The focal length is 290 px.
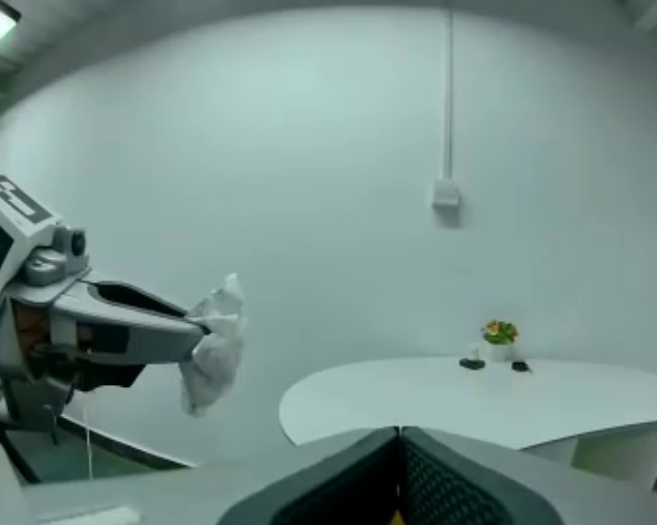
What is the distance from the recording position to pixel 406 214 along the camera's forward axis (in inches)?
38.77

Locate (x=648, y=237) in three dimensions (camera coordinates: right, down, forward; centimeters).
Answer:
(123.3, -13.5, 72.2)

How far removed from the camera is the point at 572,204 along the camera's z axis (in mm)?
821

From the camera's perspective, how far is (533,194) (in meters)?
0.864

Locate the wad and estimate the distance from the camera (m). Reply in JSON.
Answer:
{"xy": [214, 341], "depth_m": 0.209}

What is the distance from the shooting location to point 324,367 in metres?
1.055

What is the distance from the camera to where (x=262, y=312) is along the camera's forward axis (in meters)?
1.118

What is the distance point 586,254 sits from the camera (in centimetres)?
80.4

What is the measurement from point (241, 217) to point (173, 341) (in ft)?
3.295

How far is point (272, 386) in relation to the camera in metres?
1.110

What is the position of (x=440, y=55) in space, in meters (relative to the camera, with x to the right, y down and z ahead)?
(0.387, -0.815, 0.955)

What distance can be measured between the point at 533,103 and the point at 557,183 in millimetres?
326

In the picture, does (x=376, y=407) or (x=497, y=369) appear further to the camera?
(x=497, y=369)

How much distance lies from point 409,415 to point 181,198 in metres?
1.189

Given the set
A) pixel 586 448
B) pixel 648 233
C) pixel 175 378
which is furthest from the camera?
pixel 175 378

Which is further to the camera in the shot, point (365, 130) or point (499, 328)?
point (365, 130)

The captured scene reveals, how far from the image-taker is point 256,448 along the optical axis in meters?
1.132

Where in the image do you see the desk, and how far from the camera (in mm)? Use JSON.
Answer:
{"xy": [502, 401], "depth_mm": 566}

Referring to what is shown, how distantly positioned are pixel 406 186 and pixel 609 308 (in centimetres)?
92.1
